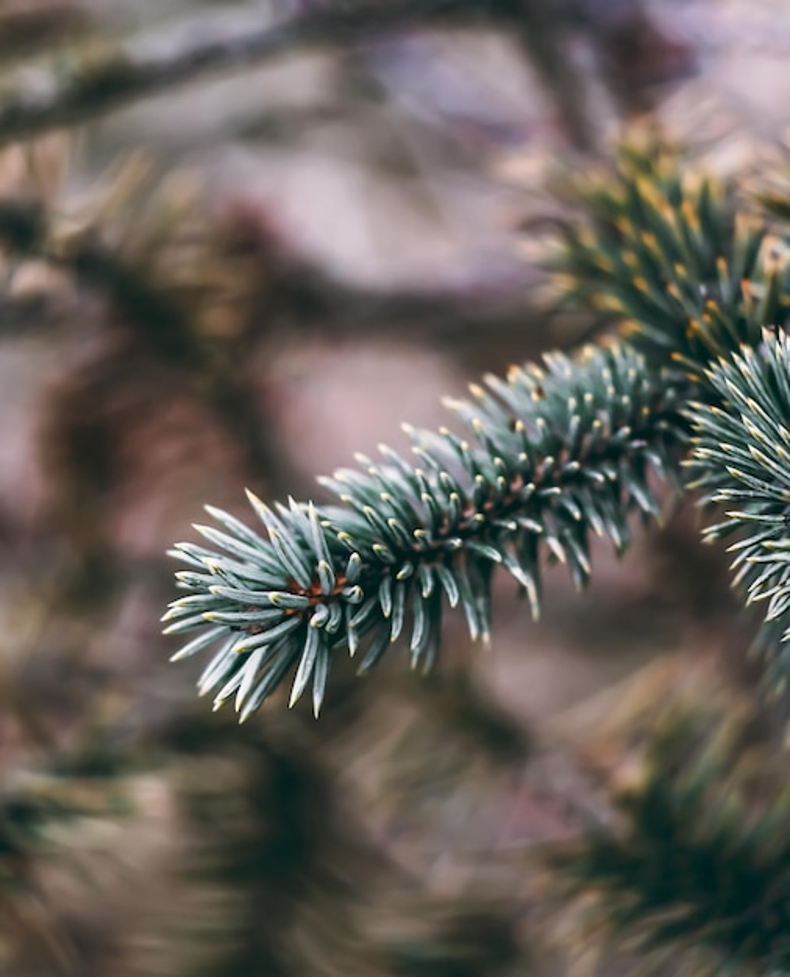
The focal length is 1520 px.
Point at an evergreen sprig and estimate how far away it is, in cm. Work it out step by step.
Position in the image: (433, 528)
Edge pixels: (180, 654), (681, 401)
Size in pixels = √((681 - 180)² + (654 - 401)²) = 561 px
True size ≈ 9.5 cm
Depth = focal length × true size / size in pixels = 1520 × 9.5 / 561 = 25.7 cm
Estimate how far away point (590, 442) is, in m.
0.268
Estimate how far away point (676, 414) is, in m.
0.272
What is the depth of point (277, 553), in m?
0.243
